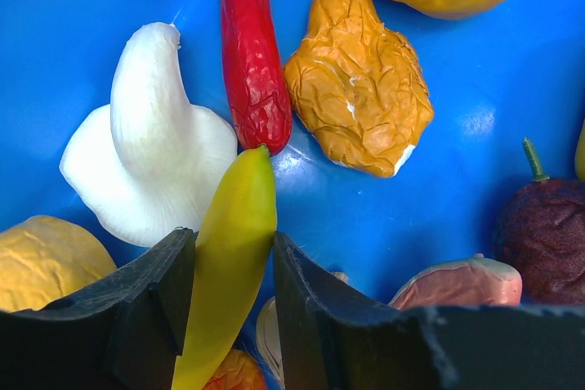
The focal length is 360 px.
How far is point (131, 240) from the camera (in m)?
0.17
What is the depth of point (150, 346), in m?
0.09
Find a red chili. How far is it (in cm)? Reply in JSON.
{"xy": [254, 74], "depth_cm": 14.8}
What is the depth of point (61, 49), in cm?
16.6
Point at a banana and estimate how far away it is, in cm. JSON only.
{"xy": [239, 222], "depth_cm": 13.7}
